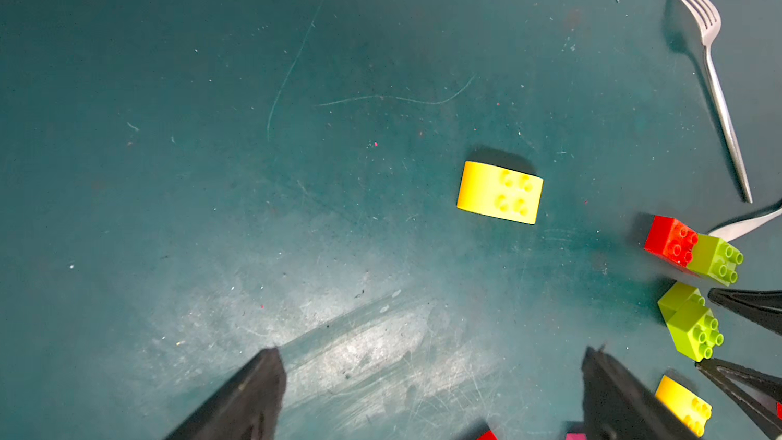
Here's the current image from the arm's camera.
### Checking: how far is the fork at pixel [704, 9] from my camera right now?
approximately 0.308 m

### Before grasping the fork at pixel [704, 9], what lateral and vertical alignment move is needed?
0.236 m right and 0.070 m up

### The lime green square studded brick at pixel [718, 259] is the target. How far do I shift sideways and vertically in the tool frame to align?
0.238 m right and 0.106 m down

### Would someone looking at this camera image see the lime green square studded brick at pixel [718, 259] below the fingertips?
no

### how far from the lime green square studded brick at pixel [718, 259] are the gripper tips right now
approximately 0.312 m

